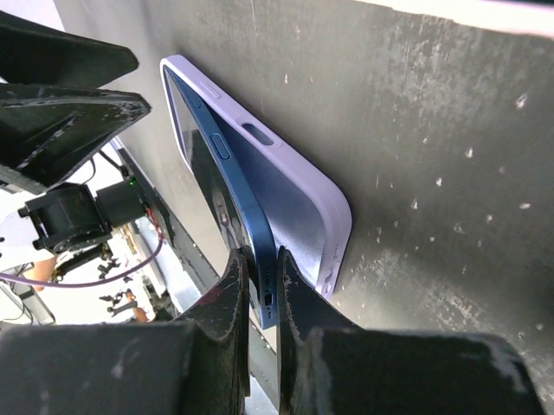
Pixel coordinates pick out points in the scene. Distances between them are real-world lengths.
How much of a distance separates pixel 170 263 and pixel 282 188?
0.566 m

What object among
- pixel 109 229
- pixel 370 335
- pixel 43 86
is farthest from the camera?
pixel 109 229

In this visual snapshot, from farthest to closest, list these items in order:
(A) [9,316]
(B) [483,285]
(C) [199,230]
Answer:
(A) [9,316] > (C) [199,230] > (B) [483,285]

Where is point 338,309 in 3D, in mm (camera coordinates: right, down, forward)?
(30, 49, 165)

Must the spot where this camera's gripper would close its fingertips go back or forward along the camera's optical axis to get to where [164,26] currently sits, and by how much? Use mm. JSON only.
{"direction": "forward", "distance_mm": 47}

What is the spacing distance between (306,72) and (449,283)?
0.080 m

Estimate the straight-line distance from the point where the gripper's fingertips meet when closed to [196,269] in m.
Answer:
0.311

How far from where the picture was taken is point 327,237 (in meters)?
0.121

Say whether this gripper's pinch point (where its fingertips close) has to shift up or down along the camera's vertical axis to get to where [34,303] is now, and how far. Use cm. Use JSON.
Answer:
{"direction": "down", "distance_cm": 21.4}

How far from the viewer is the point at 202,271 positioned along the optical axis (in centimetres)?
41.0

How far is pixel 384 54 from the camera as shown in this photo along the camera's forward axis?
0.280 ft

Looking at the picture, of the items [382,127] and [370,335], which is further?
[382,127]

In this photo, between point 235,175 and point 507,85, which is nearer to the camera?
point 507,85

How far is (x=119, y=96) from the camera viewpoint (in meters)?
0.193

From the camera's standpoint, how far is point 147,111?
20.8cm

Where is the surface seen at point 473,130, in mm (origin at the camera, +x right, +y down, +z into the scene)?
(44, -18, 75)

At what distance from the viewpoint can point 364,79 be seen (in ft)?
0.307

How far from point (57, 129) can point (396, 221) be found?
0.615 ft

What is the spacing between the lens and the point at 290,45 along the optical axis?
11.3 cm

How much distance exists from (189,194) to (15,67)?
0.158 metres

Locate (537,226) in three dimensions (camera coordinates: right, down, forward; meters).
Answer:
(0.056, 0.003, 0.072)

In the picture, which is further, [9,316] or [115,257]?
[115,257]

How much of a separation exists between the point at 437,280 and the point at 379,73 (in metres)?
0.063

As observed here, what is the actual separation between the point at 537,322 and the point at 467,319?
0.066ft

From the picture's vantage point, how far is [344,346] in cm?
3.3

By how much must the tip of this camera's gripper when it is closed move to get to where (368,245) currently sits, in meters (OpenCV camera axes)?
(0.037, -0.007, -0.025)

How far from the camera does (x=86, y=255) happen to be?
1.397m
